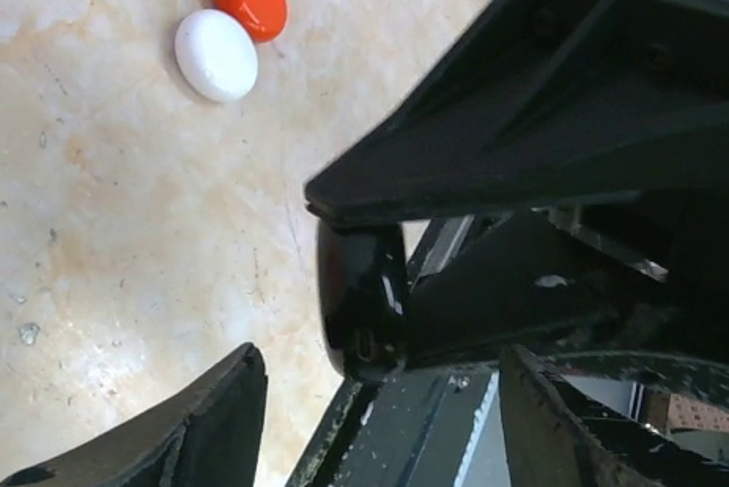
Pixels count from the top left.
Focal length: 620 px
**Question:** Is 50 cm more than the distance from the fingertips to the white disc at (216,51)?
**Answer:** Yes.

